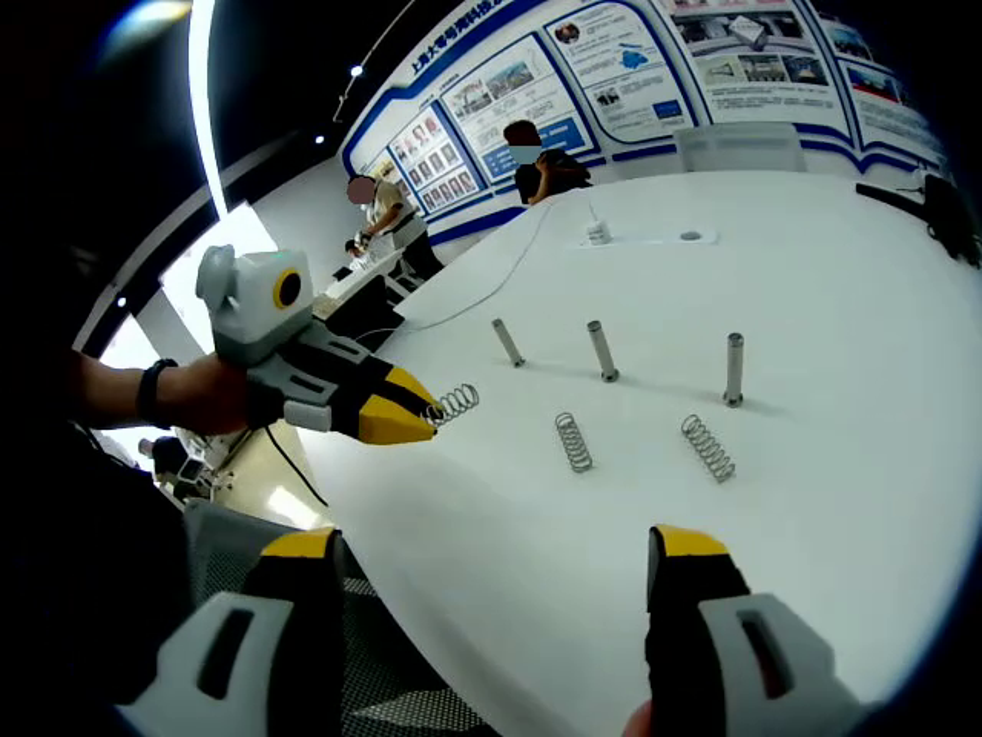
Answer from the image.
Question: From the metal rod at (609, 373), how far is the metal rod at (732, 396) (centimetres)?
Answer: about 11.1 cm

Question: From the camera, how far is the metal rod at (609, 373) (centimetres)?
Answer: about 27.2 cm

